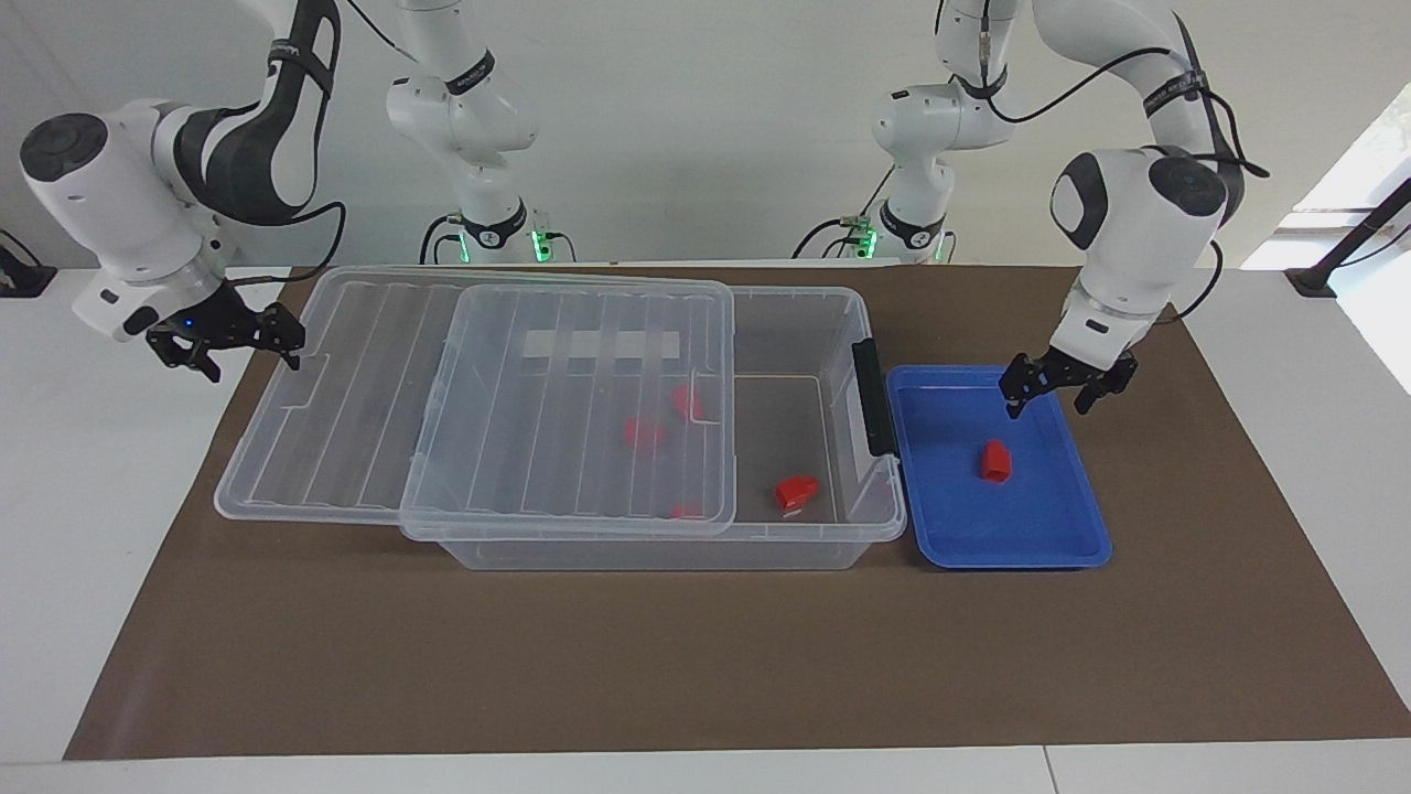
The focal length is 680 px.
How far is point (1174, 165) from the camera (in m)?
0.619
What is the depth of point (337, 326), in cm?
90.3
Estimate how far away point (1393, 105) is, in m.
1.711
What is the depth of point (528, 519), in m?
0.750
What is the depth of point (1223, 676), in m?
0.847
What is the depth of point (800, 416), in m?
1.057
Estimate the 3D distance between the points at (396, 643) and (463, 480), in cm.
24.7
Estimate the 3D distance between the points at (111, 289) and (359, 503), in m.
0.311
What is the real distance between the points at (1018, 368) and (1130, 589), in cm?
36.6
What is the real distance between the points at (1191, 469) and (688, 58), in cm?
129.6
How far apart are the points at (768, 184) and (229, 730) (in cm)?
162.2
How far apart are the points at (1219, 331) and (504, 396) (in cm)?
120.9
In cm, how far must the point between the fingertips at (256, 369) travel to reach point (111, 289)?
21.0
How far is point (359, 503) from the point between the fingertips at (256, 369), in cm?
25.7
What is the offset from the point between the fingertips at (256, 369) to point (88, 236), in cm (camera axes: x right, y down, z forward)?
2.3, -10.8, -25.7
